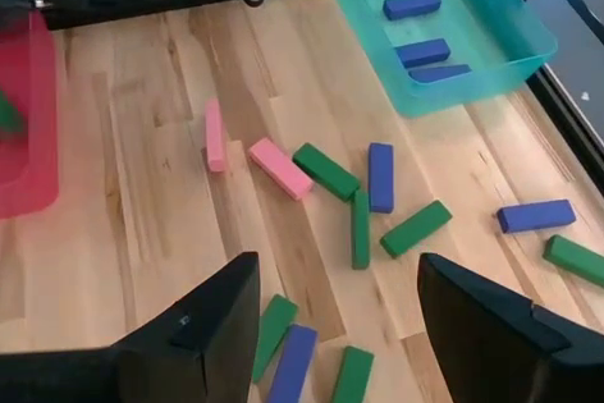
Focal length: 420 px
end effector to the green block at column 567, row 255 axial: 0.264 meters
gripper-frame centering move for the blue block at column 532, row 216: right: 0.213 meters, down: 0.110 meters
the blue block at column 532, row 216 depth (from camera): 0.422 meters
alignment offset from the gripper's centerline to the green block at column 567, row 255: right: 0.238 meters, down: 0.138 meters
